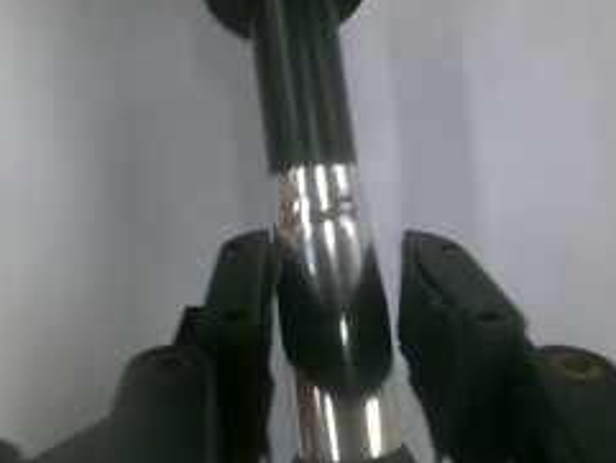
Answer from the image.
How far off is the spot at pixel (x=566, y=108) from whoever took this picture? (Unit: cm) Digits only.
15.3
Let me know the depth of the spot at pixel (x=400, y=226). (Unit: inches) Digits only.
6.1
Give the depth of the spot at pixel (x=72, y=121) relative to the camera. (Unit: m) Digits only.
0.162
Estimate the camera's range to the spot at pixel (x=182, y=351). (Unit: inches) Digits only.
2.8
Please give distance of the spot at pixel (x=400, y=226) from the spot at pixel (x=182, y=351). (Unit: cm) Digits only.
9.5
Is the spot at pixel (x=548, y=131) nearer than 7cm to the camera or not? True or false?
false
